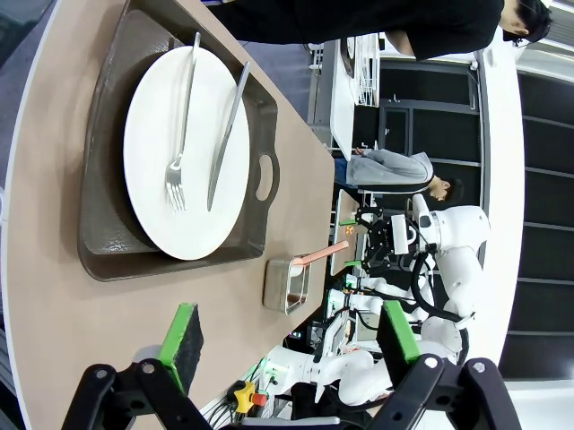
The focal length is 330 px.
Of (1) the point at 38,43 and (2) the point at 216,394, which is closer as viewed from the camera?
(1) the point at 38,43

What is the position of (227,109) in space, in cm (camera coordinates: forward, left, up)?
(42.9, 8.1, 15.3)

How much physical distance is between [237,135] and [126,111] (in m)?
0.196

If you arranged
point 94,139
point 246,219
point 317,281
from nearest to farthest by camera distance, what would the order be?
point 94,139, point 246,219, point 317,281

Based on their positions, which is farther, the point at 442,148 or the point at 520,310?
the point at 442,148

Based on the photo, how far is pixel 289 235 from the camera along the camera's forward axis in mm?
806

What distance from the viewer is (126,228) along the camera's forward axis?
0.303 meters

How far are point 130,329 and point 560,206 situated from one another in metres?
4.839

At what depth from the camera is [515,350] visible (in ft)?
11.073

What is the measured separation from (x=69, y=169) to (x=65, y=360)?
17.1 cm

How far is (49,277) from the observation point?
8.56 inches

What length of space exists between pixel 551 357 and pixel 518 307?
3.401 feet

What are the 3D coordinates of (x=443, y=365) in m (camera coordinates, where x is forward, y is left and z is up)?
(0.094, -0.053, -0.049)

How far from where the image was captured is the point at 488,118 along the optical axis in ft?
11.841

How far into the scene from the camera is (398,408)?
7.7cm

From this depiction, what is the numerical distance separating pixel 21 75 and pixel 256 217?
17.54 inches

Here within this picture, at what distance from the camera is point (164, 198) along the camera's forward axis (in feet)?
1.103

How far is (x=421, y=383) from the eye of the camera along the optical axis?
0.281 ft

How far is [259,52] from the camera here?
8.161 feet

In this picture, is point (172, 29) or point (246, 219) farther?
point (246, 219)

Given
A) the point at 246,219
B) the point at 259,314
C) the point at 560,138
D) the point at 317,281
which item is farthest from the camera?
the point at 560,138

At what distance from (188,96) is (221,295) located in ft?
1.005

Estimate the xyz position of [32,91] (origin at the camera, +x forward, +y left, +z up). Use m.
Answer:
(0.182, 0.195, 0.099)
